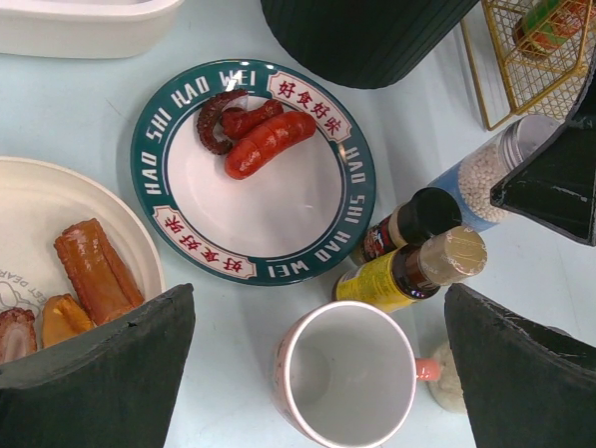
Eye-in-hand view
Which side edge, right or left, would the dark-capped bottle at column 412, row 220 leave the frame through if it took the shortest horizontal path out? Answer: right
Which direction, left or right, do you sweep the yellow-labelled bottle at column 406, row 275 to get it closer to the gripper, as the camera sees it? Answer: left
